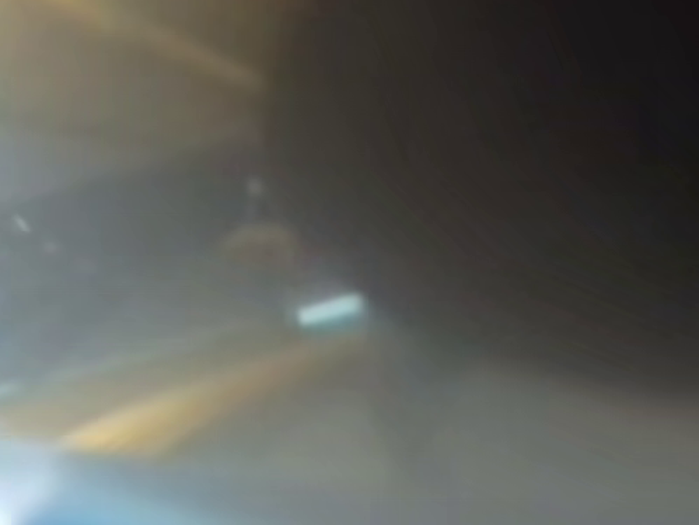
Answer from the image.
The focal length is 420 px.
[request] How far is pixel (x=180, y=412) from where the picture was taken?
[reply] 0.087 meters.
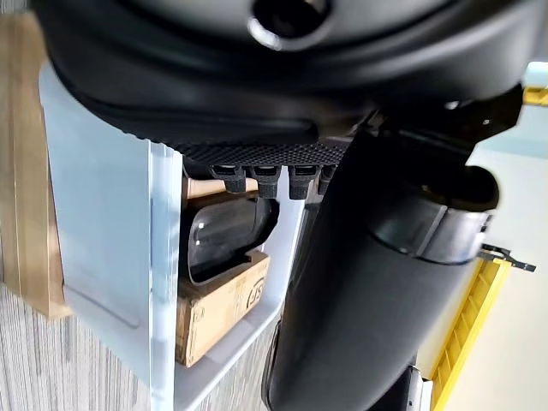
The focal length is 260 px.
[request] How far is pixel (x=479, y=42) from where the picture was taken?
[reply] 0.037 meters.
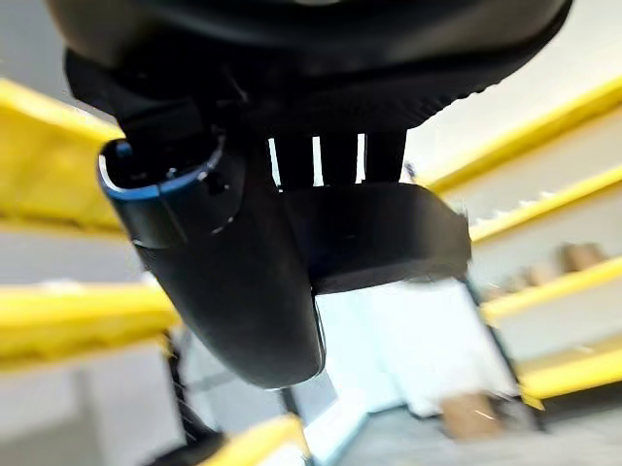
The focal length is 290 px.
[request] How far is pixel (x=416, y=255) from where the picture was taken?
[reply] 0.101 meters.
